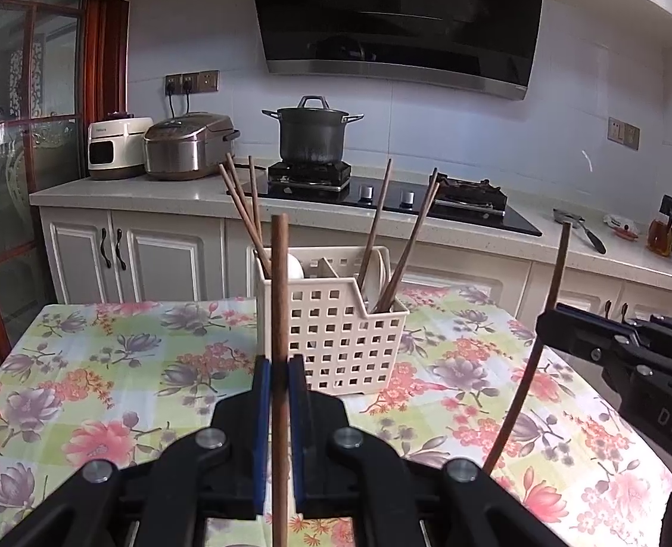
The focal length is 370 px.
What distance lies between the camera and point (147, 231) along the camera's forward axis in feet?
2.984

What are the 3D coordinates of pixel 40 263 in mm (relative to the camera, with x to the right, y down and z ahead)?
(-1222, -47, 1175)

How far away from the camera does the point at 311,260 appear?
0.396 meters

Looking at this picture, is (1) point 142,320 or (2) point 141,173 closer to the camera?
(1) point 142,320

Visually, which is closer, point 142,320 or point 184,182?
point 142,320

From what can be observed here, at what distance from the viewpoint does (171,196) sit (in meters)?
0.854

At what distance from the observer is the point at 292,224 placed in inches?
32.30

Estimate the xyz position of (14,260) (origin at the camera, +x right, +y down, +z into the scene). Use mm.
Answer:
(-1237, -54, 1022)

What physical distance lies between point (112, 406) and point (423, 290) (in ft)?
1.811

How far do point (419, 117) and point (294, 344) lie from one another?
112.0cm

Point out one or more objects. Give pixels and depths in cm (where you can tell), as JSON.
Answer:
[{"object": "upright brown chopstick", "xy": [280, 302], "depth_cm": 12.4}, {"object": "glass sliding door", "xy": [8, 135]}, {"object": "pot", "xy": [314, 132], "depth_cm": 95.1}, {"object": "rice cooker", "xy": [186, 147], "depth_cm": 102.0}, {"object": "floral cloth", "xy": [103, 392], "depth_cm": 33.8}, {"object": "white plastic caddy", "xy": [335, 338], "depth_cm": 35.2}]

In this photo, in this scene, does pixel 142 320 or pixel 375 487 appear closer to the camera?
pixel 375 487

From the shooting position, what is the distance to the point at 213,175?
1159mm

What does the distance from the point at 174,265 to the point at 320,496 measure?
980 mm

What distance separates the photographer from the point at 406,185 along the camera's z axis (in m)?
1.171

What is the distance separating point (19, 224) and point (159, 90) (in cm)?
81.8

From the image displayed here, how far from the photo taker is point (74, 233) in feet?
3.152

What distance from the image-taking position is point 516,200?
1204mm
